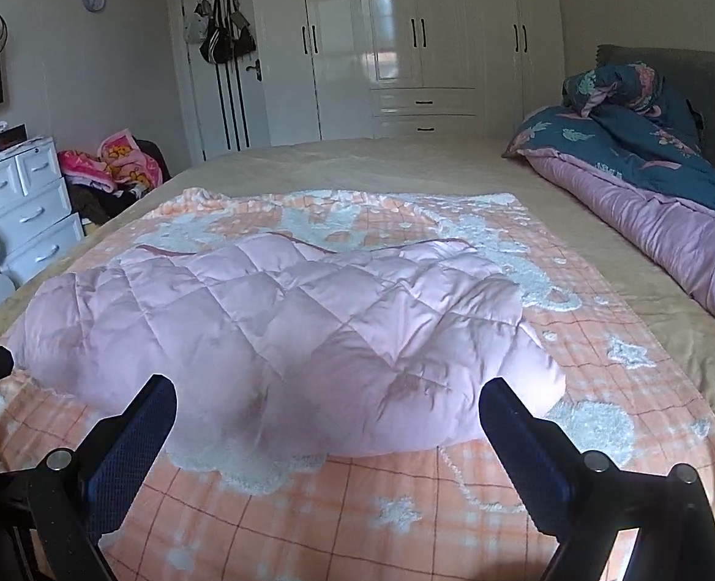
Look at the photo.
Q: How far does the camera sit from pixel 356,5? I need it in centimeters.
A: I'd estimate 213.2 centimeters.
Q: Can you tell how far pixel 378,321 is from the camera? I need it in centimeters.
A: Maybe 32.3 centimeters.
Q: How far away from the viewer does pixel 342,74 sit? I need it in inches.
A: Close to 95.5 inches.
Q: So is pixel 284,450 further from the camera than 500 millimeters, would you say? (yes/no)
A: No
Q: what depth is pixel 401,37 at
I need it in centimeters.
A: 225.2 centimeters from the camera.
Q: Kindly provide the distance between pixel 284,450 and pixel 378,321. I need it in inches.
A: Roughly 5.3 inches.
